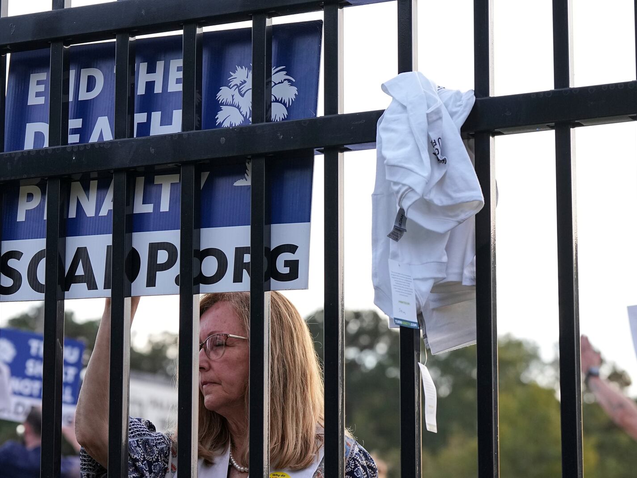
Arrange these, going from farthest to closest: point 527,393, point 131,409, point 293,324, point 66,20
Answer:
point 527,393
point 131,409
point 293,324
point 66,20

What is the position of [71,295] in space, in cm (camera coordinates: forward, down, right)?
(218, 14, -60)

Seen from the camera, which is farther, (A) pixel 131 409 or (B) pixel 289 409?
(A) pixel 131 409

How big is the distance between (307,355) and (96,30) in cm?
109

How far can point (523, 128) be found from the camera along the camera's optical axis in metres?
1.84

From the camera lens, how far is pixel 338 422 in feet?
6.19

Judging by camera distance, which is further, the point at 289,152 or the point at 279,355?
the point at 279,355

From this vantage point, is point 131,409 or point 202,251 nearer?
point 202,251

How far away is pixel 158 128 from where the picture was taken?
218 centimetres

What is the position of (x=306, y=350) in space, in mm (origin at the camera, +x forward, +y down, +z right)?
(2648, 327, -35)

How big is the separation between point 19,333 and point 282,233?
4.58 metres

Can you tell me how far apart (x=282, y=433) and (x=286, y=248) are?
0.71 m

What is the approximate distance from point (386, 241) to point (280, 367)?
79cm

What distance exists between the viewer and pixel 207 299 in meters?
2.71

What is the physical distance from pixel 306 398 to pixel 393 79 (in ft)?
3.51

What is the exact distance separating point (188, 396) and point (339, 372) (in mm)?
359

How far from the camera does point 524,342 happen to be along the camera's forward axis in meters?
37.8

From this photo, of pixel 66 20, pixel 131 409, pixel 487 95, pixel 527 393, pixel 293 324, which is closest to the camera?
pixel 487 95

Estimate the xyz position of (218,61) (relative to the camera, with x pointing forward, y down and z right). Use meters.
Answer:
(2.16, -0.43, -0.24)

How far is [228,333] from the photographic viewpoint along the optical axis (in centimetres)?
258

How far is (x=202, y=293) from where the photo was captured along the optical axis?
6.78ft

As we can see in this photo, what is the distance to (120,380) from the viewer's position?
207cm

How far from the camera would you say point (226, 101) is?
2142 millimetres
